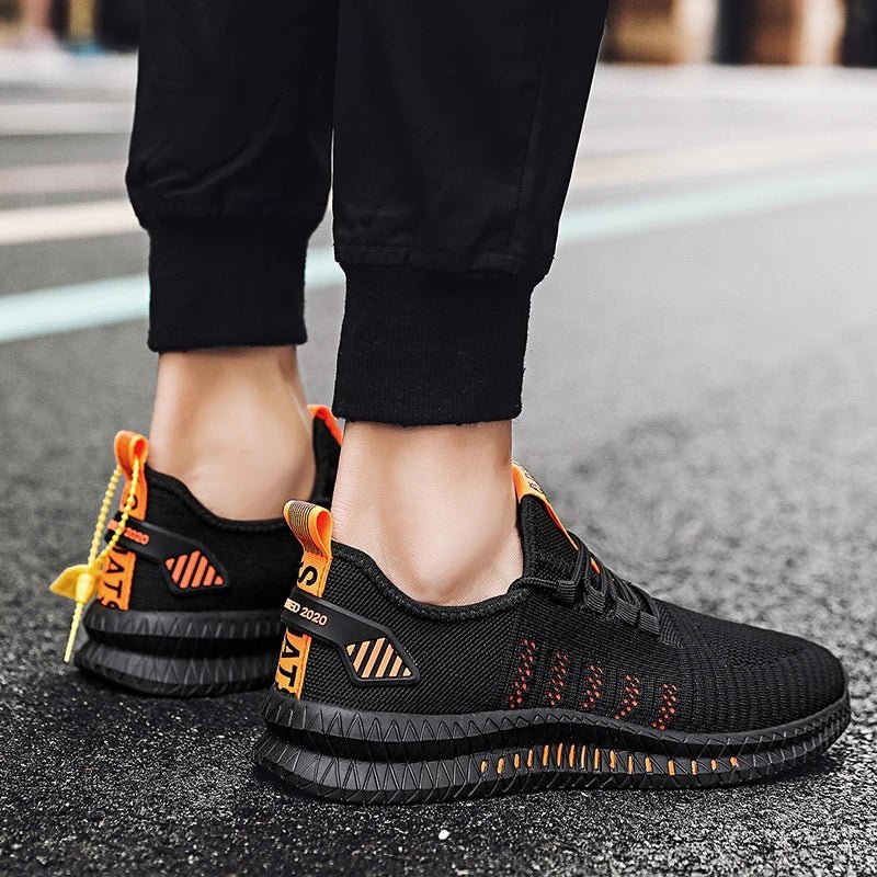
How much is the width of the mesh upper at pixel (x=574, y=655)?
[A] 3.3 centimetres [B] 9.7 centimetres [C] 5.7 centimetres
[B] 9.7 centimetres
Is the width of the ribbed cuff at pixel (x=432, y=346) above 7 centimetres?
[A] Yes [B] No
[A] Yes
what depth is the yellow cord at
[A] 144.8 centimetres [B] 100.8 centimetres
[B] 100.8 centimetres
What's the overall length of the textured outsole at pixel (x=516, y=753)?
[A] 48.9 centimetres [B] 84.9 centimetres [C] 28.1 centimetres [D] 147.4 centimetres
[C] 28.1 centimetres
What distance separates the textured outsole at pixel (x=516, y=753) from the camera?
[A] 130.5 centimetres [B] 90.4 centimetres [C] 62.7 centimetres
[B] 90.4 centimetres
